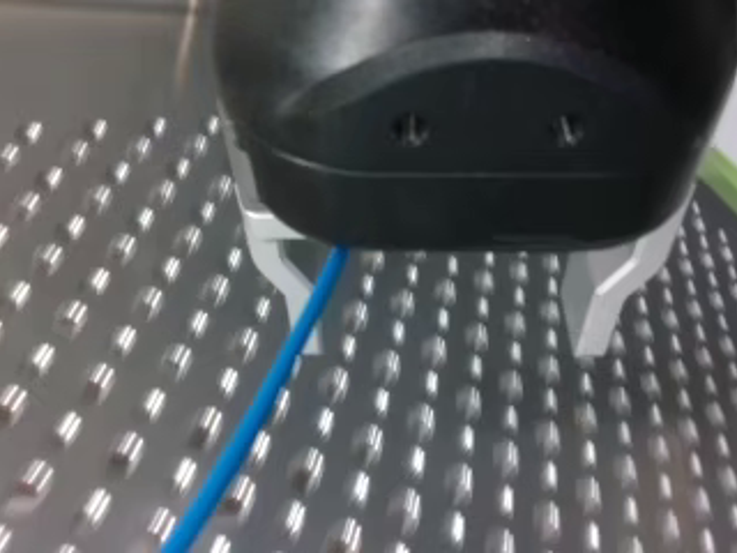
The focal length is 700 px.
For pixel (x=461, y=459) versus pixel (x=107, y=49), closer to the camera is pixel (x=461, y=459).
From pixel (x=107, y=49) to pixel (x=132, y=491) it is 0.172 meters.
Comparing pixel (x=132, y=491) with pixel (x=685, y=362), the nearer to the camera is pixel (x=132, y=491).
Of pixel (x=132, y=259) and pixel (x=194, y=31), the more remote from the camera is pixel (x=194, y=31).
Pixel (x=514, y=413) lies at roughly 0.219 meters from the camera.
